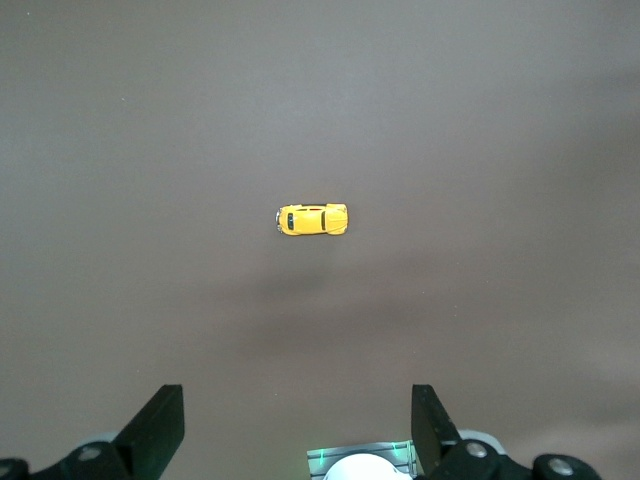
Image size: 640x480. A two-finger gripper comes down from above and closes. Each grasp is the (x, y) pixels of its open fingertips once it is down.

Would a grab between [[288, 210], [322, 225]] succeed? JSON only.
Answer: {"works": false, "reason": "too_narrow"}

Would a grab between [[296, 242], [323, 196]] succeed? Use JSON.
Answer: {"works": true}

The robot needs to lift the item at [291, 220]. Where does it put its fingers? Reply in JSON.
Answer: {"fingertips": [[311, 198], [313, 237]]}

